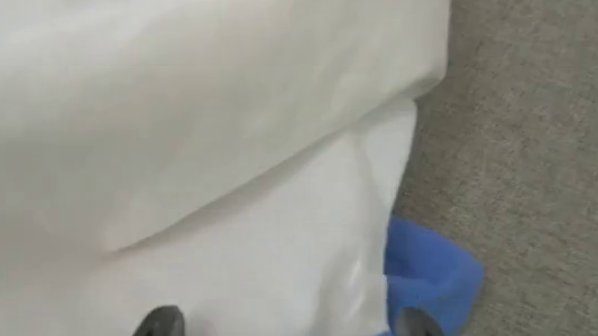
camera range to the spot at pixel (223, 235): 13.4 cm
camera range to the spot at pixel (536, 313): 13.9 cm
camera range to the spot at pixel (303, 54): 13.2 cm
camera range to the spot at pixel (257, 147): 13.6 cm
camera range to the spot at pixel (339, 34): 13.6 cm
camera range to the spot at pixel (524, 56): 18.4 cm
